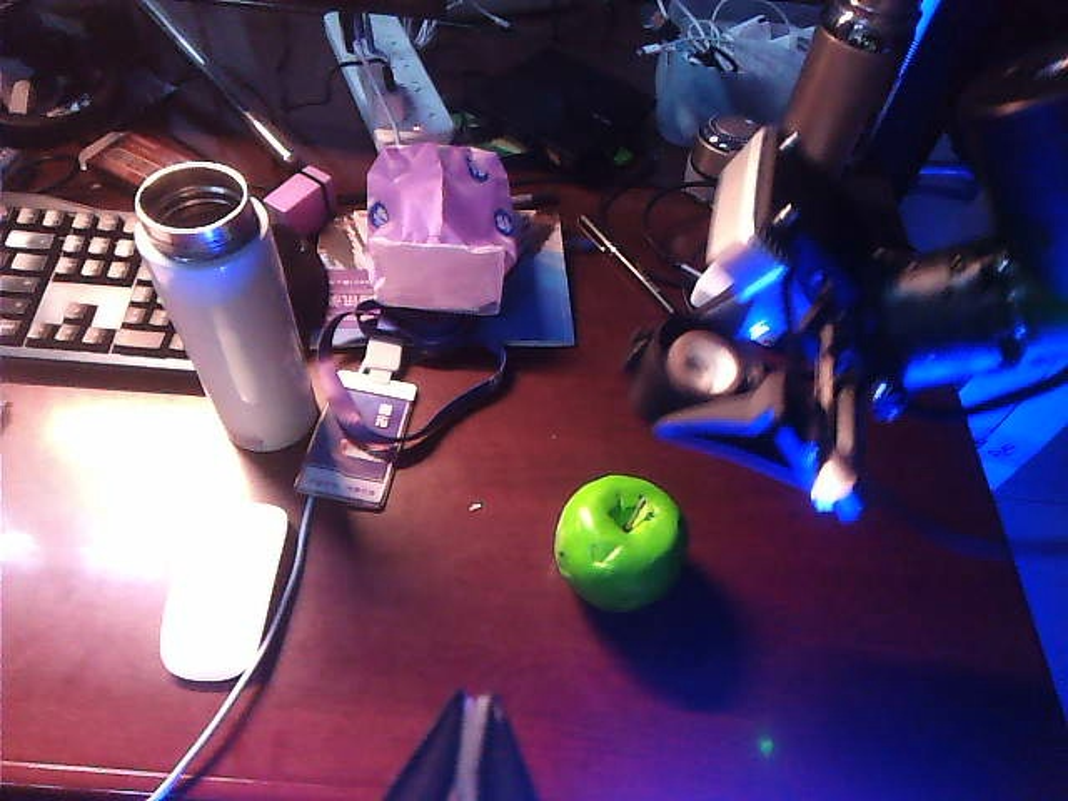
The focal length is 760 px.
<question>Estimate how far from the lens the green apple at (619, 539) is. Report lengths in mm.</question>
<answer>440 millimetres</answer>
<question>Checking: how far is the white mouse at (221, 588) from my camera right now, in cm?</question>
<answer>46.3 centimetres</answer>
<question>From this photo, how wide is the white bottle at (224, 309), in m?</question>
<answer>0.068 metres</answer>
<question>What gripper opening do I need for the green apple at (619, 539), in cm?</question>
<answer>7.9 centimetres</answer>
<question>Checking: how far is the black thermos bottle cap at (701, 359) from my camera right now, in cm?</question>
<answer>39.2 centimetres</answer>
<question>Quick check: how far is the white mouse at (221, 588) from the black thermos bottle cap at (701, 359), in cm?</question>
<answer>31.8 centimetres</answer>
